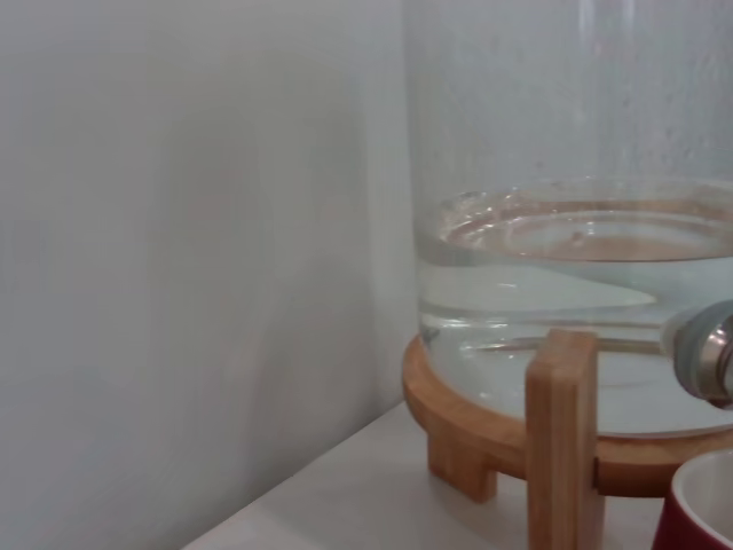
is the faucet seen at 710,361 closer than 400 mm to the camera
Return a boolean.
True

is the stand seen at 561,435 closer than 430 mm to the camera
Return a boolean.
True

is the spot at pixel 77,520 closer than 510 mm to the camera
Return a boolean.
True

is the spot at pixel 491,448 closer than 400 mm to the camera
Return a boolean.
True

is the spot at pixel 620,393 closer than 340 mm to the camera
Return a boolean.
True

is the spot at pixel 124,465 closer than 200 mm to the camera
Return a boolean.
False

